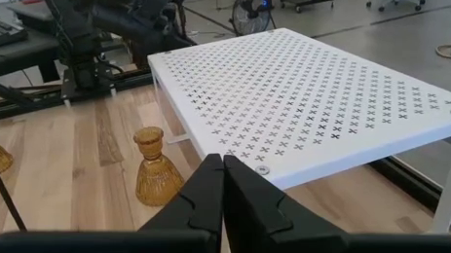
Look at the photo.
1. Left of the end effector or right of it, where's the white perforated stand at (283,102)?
My answer: right.
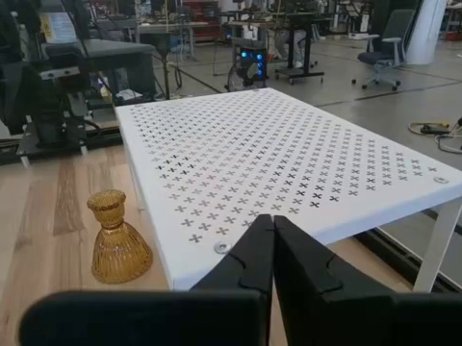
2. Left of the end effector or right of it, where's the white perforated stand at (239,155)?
My answer: left.
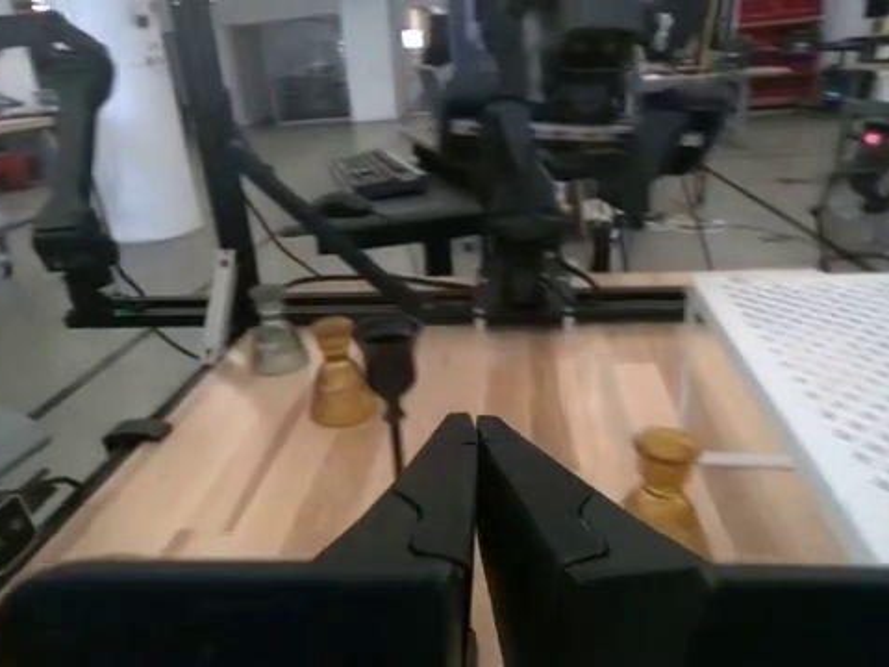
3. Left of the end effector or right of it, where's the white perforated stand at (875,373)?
My answer: right.
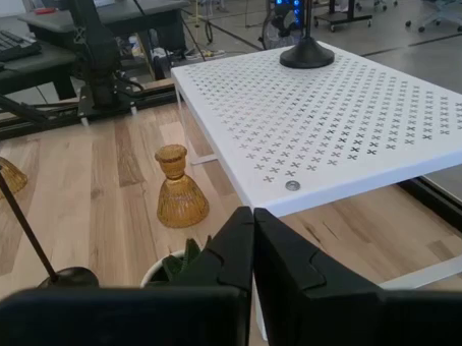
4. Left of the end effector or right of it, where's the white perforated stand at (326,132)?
My answer: right.
